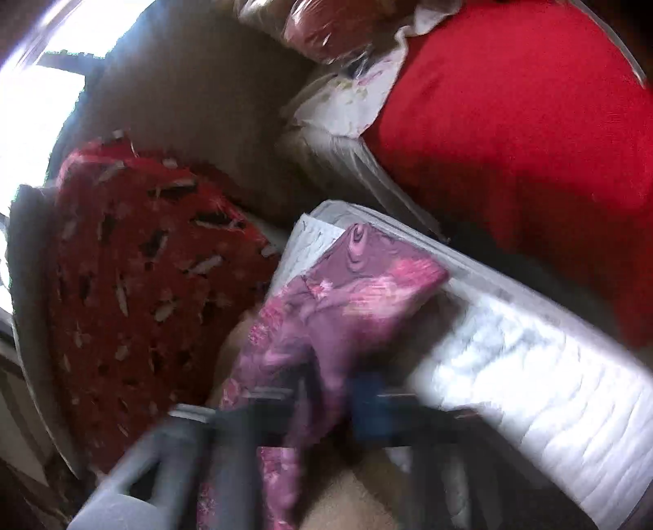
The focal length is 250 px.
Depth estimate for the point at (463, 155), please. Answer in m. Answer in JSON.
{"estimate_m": 0.124}
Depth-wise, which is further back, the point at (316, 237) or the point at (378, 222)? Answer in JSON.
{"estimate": "point at (316, 237)"}
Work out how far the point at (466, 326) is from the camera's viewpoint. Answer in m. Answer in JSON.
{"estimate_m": 0.083}
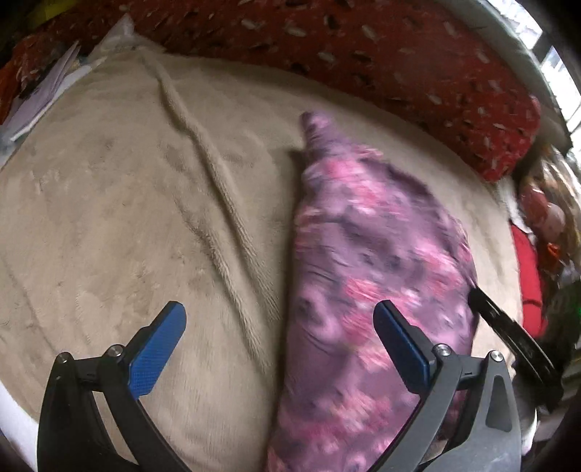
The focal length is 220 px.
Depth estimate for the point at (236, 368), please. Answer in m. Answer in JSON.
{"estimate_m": 0.133}
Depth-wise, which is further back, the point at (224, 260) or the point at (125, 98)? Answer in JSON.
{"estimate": "point at (125, 98)"}
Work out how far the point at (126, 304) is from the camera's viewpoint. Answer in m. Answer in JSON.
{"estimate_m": 0.129}
